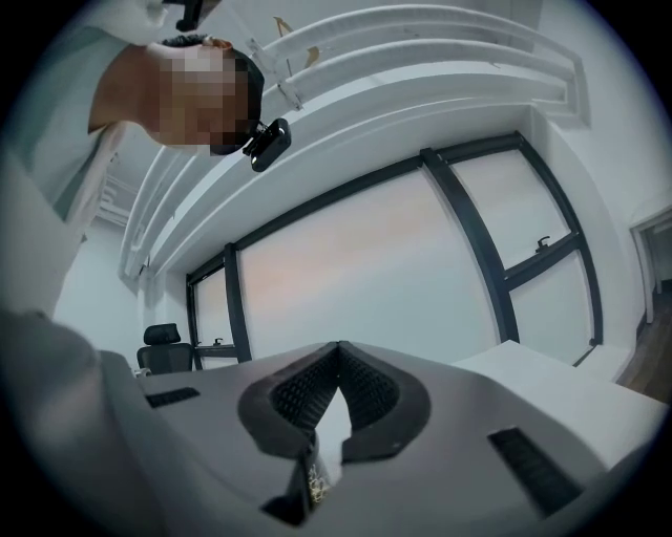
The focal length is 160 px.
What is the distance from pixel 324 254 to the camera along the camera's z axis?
40.48 inches

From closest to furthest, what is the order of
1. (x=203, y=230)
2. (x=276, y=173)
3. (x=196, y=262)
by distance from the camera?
(x=276, y=173) → (x=203, y=230) → (x=196, y=262)

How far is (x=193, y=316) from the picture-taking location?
4.745ft

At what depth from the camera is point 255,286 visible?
1195 mm

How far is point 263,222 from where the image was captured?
1.220 metres

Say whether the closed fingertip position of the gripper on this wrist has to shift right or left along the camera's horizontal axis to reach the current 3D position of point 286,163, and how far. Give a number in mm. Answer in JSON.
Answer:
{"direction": "left", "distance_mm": 314}

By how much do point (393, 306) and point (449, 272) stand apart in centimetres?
36.6

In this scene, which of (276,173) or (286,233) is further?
(286,233)

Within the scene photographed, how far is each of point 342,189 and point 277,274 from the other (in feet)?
2.528

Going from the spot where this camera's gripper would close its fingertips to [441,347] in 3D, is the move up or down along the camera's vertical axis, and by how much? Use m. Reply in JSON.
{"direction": "down", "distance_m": 0.378}

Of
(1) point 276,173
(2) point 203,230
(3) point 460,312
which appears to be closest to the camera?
(3) point 460,312

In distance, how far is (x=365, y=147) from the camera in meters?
0.777

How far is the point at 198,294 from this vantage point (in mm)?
1480

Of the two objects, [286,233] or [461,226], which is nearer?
[461,226]

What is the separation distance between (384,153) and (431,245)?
628 mm

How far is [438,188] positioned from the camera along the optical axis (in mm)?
841

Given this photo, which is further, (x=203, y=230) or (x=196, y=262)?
(x=196, y=262)

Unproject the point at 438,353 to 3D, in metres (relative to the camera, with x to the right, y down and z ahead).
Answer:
(0.535, 0.467, 0.710)

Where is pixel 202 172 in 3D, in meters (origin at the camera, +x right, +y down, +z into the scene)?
(-0.901, -0.627, 0.762)

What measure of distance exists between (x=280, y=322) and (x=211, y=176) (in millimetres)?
1163

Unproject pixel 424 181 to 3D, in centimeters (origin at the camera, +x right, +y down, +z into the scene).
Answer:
(55.4, -55.0, 87.8)

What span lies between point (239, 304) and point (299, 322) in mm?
608

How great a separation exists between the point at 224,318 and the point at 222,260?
55.3 centimetres

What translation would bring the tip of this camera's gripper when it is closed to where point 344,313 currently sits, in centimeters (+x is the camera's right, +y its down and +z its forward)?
(4.4, 21.9, 81.5)

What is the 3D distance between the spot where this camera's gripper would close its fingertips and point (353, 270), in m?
0.847

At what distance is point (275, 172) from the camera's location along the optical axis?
85.6 centimetres

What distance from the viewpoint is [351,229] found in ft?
3.266
